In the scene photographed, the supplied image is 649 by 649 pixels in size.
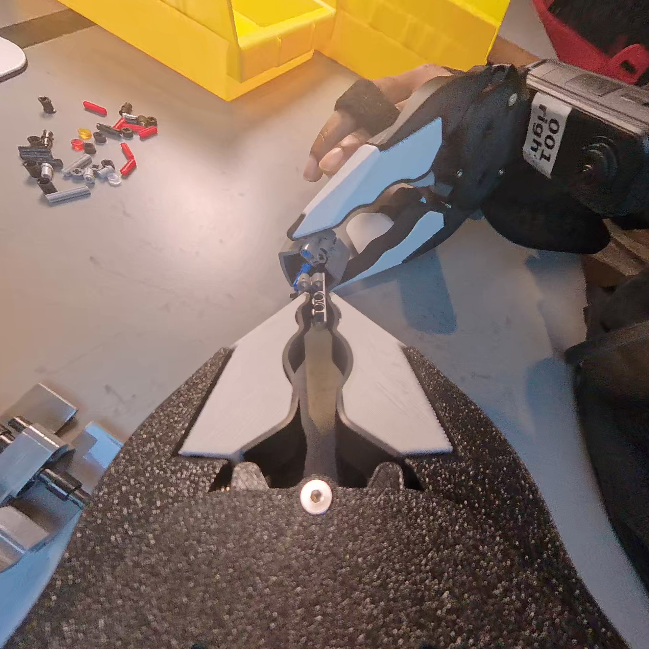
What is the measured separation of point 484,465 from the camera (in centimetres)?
6.1

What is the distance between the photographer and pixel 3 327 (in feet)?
0.459

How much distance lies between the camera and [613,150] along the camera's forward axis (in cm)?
12.5

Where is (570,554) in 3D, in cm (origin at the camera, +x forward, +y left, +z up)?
(16.4, -14.8, -13.9)

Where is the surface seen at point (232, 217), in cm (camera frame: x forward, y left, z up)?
(21.3, 7.2, 8.4)

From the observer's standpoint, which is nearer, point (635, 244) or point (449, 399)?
point (449, 399)

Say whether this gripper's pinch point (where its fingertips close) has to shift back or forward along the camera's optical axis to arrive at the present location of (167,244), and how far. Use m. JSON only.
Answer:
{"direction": "forward", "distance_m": 0.035}

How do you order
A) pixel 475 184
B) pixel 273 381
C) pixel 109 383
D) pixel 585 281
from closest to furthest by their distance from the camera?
pixel 273 381
pixel 109 383
pixel 475 184
pixel 585 281

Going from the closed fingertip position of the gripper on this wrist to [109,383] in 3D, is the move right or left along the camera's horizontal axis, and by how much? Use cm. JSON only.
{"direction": "left", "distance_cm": 11.2}

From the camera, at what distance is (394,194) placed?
21.1cm

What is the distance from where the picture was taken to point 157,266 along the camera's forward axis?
0.585ft

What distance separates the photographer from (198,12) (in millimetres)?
221

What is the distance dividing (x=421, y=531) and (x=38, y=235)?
243 millimetres

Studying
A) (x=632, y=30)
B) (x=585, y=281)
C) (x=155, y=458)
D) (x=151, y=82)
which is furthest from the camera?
(x=632, y=30)

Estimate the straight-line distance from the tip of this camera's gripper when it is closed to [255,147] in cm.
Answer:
19.7

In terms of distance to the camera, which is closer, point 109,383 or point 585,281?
point 109,383

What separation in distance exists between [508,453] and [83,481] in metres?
0.165

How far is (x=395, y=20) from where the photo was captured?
0.322 metres

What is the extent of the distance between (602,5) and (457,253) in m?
1.280

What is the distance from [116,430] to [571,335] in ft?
1.181

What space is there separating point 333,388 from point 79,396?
0.436 feet

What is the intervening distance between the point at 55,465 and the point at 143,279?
0.104m

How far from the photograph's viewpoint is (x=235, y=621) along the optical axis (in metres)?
0.038

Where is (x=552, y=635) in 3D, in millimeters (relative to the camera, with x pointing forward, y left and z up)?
(38, -31, -43)

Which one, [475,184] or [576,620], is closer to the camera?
[576,620]

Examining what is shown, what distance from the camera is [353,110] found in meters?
0.163

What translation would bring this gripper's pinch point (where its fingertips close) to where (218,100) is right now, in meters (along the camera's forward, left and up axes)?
(0.122, 0.107, 0.212)
